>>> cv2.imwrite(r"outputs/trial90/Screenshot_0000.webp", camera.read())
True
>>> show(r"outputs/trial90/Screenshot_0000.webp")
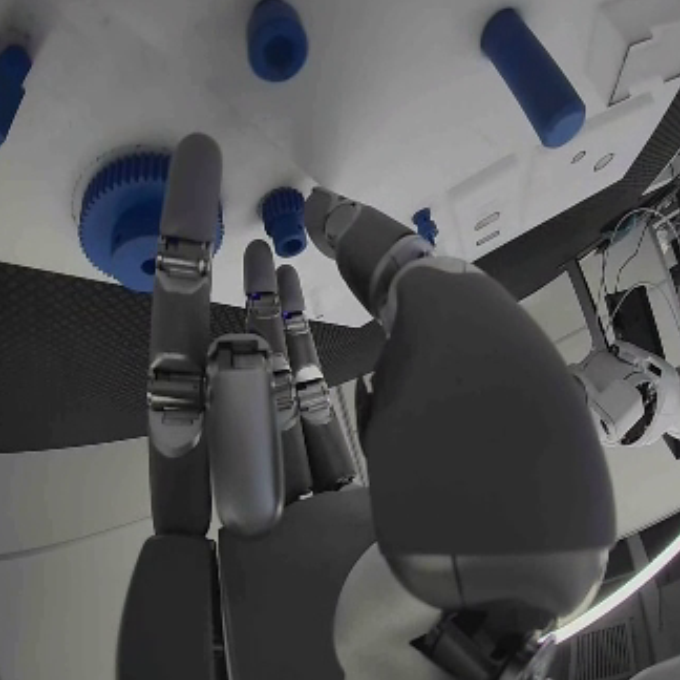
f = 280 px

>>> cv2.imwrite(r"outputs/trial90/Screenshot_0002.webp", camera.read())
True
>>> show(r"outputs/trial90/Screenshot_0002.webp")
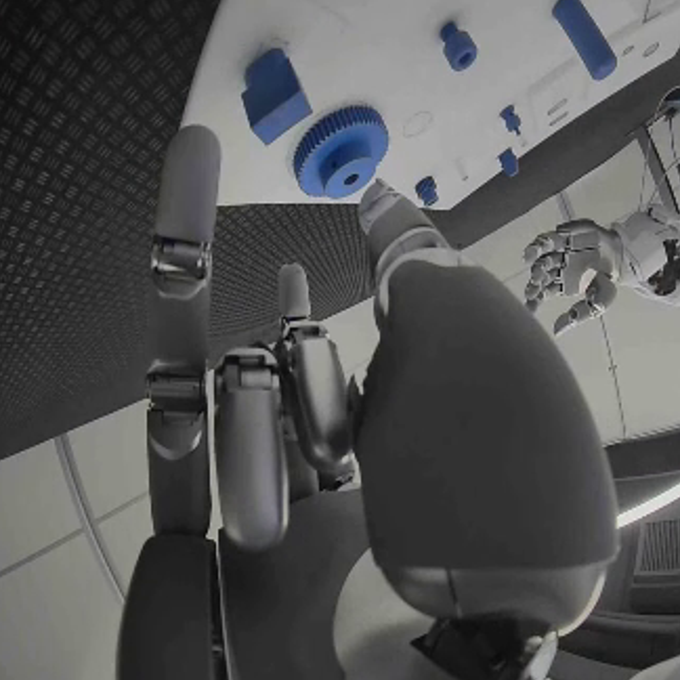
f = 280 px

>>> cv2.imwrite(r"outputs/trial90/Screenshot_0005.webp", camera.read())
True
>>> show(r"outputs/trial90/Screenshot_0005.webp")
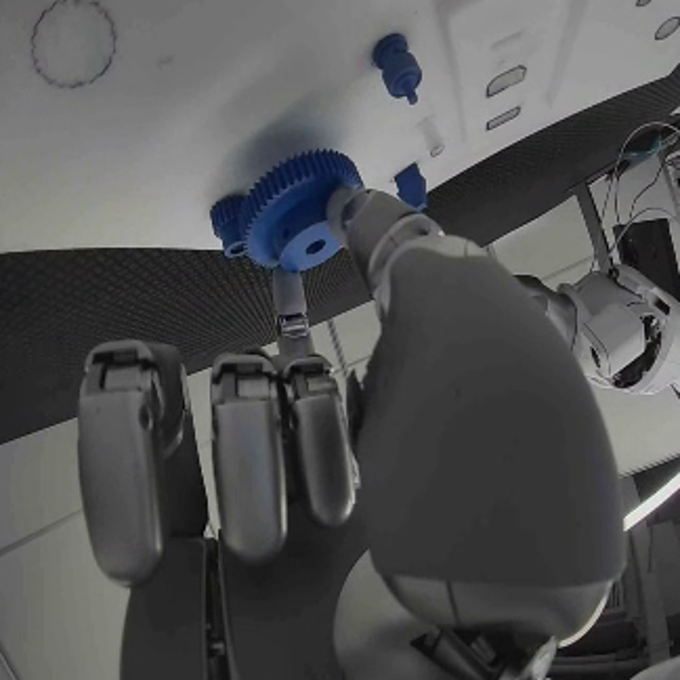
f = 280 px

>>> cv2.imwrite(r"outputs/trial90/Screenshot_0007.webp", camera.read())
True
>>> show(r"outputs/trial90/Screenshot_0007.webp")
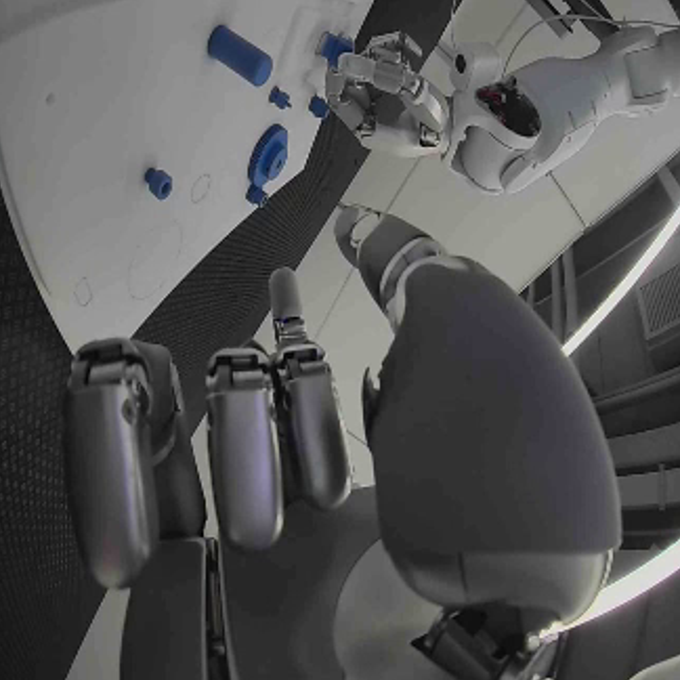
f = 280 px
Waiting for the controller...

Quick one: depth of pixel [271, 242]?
~57.1 cm

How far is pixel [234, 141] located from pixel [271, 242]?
~35.0 cm

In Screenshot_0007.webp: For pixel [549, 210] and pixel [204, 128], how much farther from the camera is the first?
~105.1 cm

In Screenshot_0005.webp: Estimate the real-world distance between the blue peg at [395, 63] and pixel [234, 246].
~10.3 cm

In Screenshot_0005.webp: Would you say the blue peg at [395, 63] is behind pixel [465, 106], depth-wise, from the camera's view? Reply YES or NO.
NO

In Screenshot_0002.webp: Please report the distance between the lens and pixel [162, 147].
~10.9 cm

